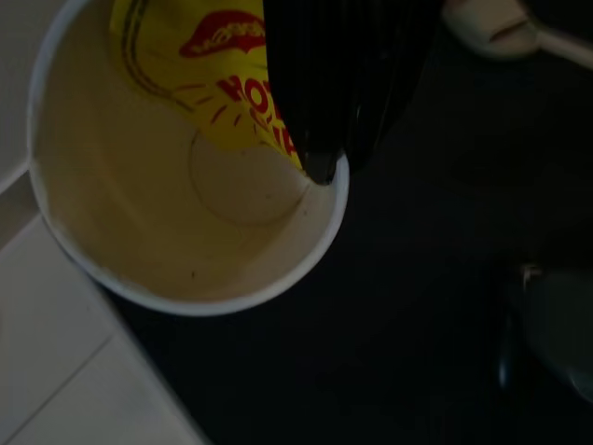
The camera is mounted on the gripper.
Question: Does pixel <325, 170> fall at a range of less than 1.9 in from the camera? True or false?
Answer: False.

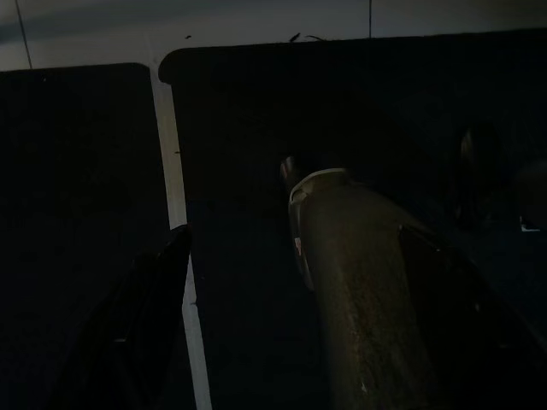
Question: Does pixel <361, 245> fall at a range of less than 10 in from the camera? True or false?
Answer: True.

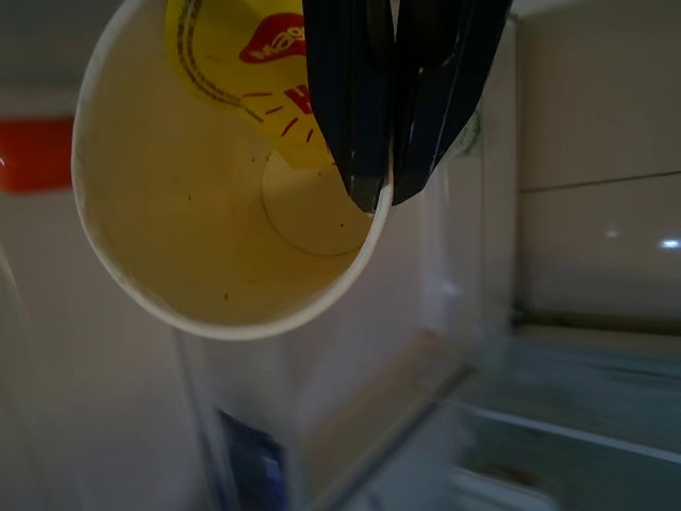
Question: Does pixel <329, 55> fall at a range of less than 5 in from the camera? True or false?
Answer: True.

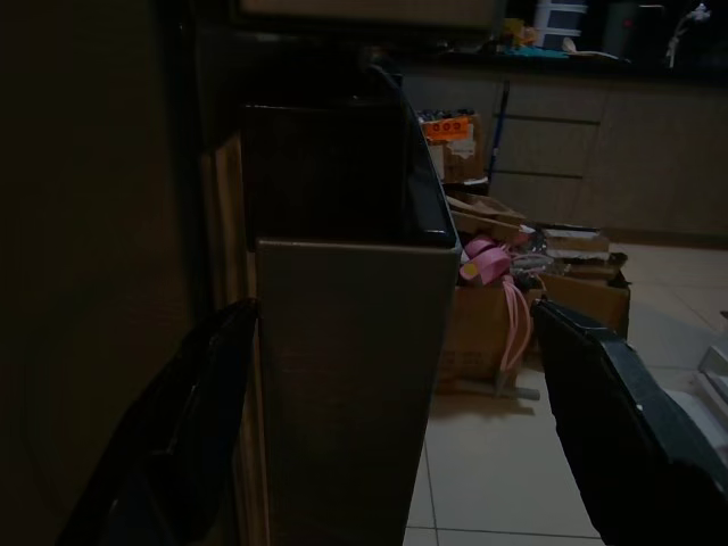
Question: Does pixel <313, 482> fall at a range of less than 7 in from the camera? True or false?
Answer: True.

